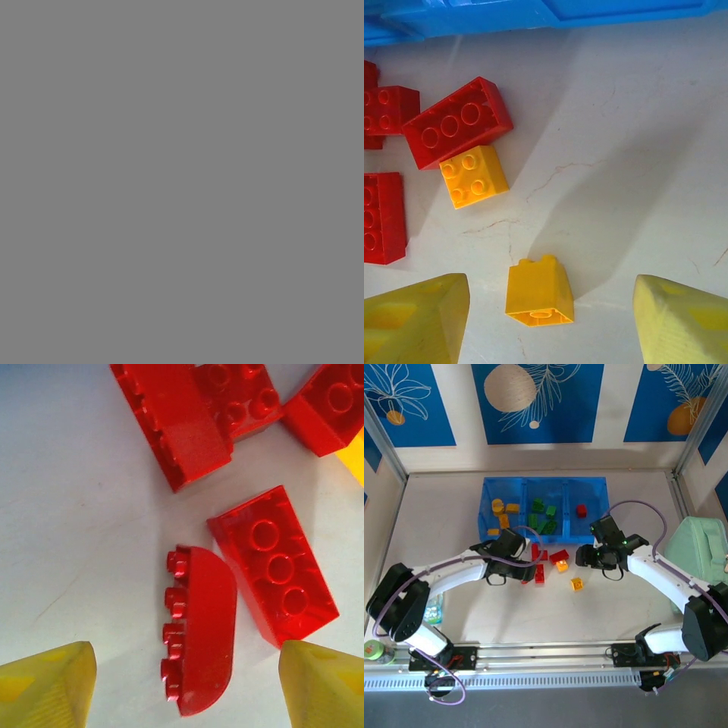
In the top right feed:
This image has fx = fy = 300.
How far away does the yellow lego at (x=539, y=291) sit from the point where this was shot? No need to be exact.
169 millimetres
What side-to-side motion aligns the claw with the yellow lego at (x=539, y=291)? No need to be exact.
Left by 6 millimetres
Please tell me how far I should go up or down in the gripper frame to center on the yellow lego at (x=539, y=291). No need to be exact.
Down by 59 millimetres
